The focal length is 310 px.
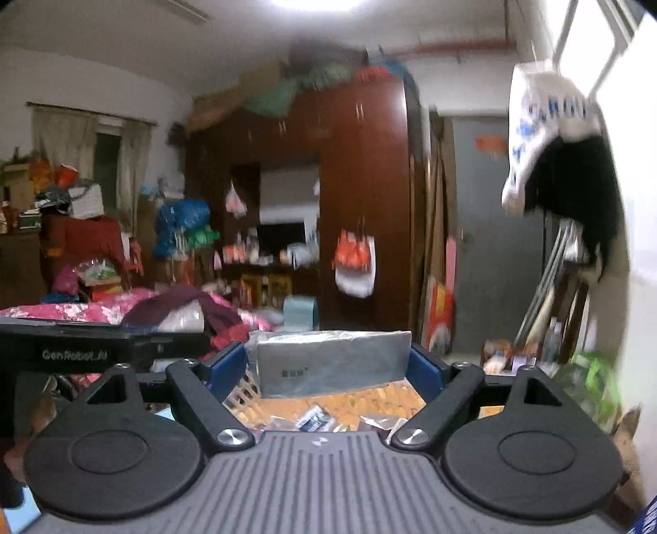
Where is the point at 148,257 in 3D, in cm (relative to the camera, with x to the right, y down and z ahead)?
(-211.5, -20.2, 317.7)

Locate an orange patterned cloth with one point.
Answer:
(382, 404)

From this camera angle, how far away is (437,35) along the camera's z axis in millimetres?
2179

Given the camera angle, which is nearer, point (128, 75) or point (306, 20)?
point (306, 20)

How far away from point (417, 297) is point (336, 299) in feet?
2.202

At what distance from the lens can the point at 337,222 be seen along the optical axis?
250.6cm

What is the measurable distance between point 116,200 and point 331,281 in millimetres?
2797

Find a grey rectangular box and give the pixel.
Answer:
(333, 361)

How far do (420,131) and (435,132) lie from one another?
164 millimetres

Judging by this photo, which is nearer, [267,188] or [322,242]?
[322,242]

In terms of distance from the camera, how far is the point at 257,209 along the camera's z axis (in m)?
3.518

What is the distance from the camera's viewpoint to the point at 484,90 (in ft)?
7.233

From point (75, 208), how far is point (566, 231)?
381.4 centimetres

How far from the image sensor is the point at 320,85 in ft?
7.884

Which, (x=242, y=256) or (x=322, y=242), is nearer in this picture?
(x=322, y=242)

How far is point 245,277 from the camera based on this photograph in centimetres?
297.5

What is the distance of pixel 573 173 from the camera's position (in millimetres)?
763

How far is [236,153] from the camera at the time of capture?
9.685 ft

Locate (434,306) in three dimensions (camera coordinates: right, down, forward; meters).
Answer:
(0.858, 0.254, 2.341)
